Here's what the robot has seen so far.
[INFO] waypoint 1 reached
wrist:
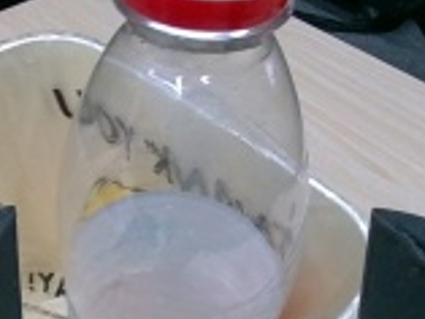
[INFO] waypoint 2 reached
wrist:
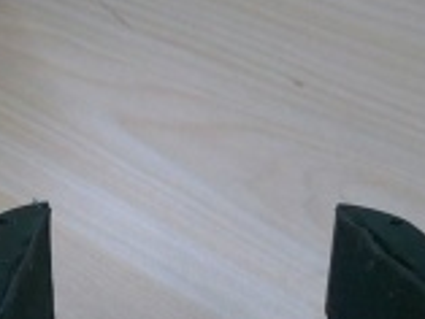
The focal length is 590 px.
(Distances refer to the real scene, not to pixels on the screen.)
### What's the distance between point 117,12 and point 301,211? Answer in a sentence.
It comes to 13.1 cm.

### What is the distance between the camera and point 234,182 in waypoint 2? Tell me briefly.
21.7 cm from the camera.

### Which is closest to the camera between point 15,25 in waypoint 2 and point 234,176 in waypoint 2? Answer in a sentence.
Point 234,176 in waypoint 2 is closest.

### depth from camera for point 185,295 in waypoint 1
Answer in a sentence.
That's 13.6 cm.

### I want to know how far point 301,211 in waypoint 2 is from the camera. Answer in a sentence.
That's 21.1 cm.

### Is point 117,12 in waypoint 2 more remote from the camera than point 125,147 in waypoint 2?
Yes

